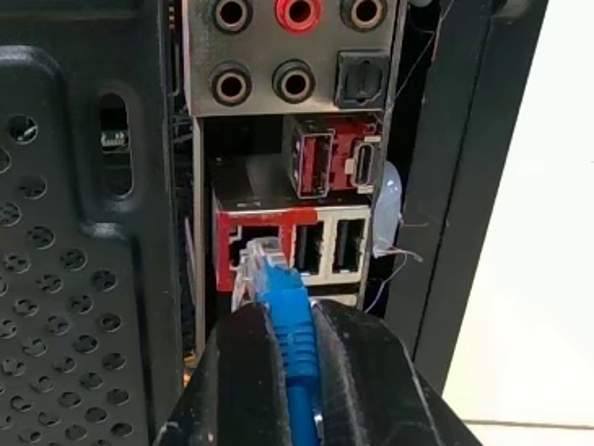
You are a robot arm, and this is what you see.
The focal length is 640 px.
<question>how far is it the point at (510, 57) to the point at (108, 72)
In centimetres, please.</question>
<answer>7.7 cm</answer>
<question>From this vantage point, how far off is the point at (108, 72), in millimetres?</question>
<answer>111 mm</answer>
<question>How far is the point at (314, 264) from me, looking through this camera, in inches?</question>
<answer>5.8 in</answer>
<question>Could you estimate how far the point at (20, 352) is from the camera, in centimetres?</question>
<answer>13.3 cm</answer>
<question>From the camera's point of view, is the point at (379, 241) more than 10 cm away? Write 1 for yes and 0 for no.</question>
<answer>1</answer>
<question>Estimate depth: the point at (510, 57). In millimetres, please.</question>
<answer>132 mm</answer>
